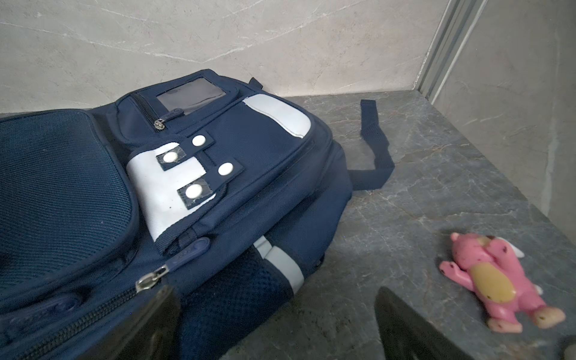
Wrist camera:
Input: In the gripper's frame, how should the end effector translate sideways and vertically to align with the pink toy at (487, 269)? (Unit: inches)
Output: 6.2 inches to the right / 1.4 inches down
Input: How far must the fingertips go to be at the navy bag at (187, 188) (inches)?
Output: roughly 4.8 inches
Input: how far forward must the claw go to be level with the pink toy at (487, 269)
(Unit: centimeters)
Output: roughly 4.2 centimeters
